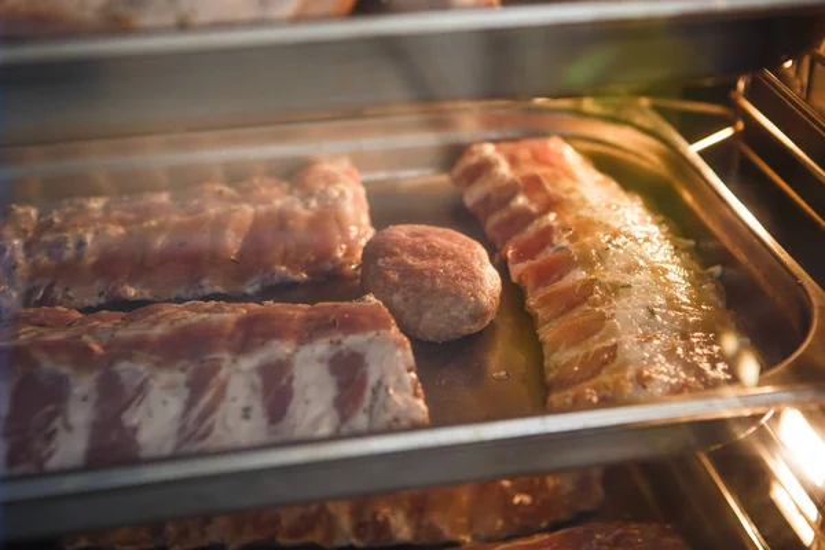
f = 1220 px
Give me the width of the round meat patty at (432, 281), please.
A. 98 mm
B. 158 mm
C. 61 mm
A.
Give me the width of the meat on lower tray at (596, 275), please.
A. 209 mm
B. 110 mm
B.
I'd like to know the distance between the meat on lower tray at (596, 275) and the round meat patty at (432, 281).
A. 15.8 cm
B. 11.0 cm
B.
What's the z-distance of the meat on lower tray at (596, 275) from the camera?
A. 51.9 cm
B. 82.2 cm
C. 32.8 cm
B.
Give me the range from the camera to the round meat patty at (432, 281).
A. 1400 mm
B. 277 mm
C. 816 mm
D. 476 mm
C.
